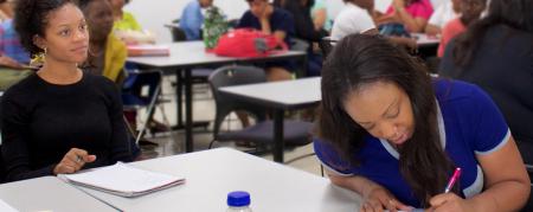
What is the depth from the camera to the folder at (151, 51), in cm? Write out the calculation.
Edge pixels: (127, 50), (169, 50)
Actual size parallel to the image plane ≈ 28.5 cm
Apparent size = 169 - 127 = 42 px
Focal length ≈ 730 px
Distance from the camera = focal length * actual size / apparent size = 730 * 28.5 / 42 = 495.4 cm
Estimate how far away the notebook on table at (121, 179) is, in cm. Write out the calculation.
Edge pixels: (59, 175), (184, 181)
Actual size parallel to the image plane ≈ 32.1 cm
Apparent size = sqrt((184 - 59)^2 + (181 - 175)^2) = 125 px
Distance from the camera = focal length * actual size / apparent size = 730 * 32.1 / 125 = 187.5 cm
